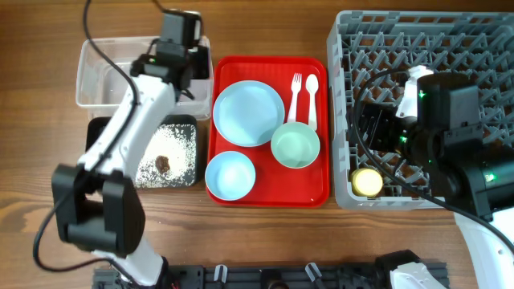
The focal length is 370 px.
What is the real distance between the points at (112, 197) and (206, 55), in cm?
39.7
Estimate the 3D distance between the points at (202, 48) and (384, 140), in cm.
39.6
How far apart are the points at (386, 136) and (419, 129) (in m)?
0.06
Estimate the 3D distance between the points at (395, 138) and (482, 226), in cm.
17.8
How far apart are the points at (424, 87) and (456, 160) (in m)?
0.10
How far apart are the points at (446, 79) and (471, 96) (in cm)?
4.1
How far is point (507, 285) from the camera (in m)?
0.38
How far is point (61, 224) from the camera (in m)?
0.46
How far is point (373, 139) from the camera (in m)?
0.55
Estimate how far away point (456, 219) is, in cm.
42.3
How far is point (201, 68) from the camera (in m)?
0.74
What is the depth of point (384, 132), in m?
0.55
